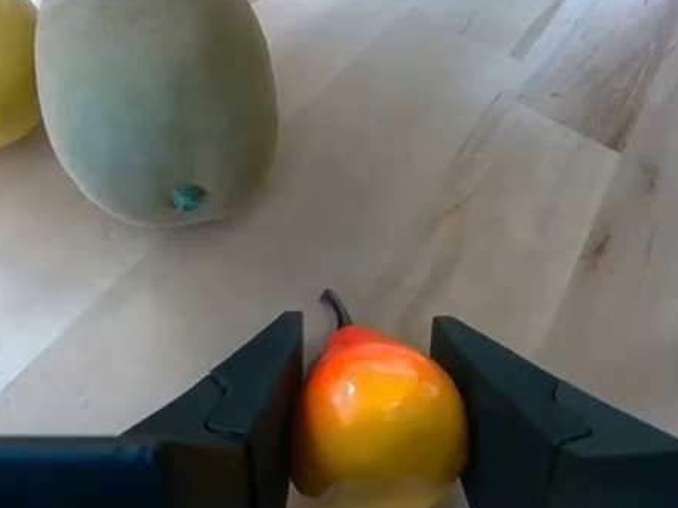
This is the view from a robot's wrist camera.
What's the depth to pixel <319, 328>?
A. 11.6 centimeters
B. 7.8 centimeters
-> A. 11.6 centimeters
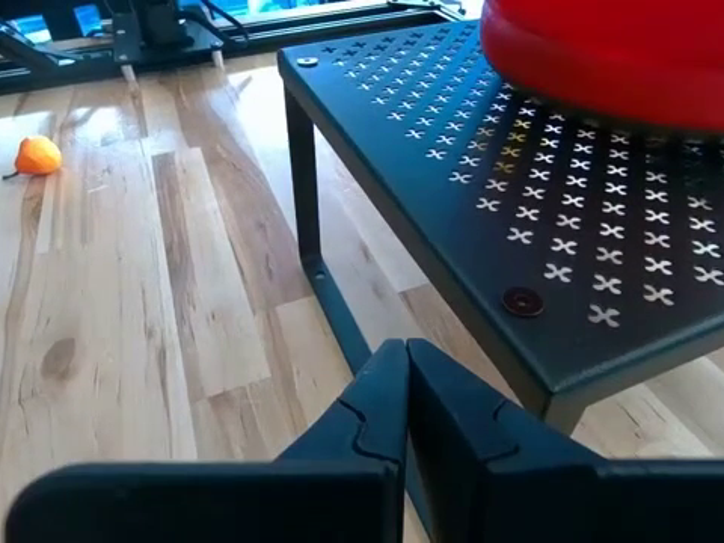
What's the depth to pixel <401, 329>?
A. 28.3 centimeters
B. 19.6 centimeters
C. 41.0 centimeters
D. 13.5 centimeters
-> A. 28.3 centimeters
